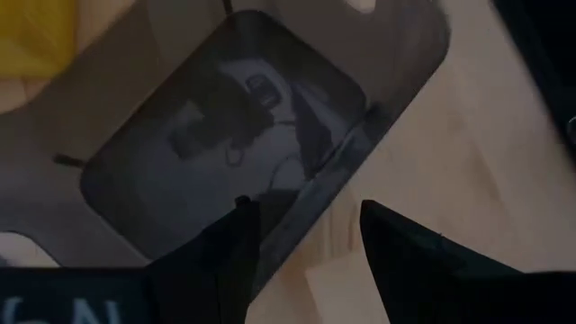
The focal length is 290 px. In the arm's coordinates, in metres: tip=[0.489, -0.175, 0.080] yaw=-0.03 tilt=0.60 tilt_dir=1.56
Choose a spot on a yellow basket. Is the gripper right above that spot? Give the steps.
Yellow basket: pixel (37, 21)
Going straight down, the gripper lands at: (308, 225)
Error right in the image ≈ -0.158 m
Error up in the image ≈ 0.114 m
Image right, in the arm's axes = (cos(yaw), sin(yaw)) = (cos(-0.03), sin(-0.03)) = (1.000, -0.030)
Image up, in the arm's axes = (-sin(yaw), cos(yaw)) = (0.030, 1.000)
Move = error right × image right + error up × image up = -0.158 × (1.000, -0.030) + 0.114 × (0.030, 1.000) = (-0.155, 0.119) m
New position = tip + move = (0.489, -0.175) + (-0.155, 0.119) = (0.334, -0.056) m
Distance to move = √((-0.155)² + 0.119²) = 0.195 m
Lined up (within 0.02 m)? 0.195 ≥ 0.02, so no
